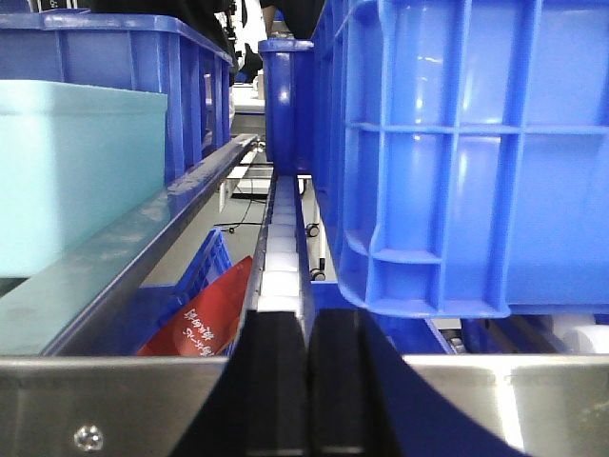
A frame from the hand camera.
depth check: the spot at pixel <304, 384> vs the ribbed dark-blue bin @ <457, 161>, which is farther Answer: the ribbed dark-blue bin @ <457, 161>
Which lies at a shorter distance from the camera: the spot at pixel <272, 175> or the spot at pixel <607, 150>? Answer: the spot at pixel <607, 150>
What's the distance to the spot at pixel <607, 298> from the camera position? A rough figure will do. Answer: 215 millimeters
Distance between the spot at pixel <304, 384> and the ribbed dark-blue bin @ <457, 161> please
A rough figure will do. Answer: 160 millimeters
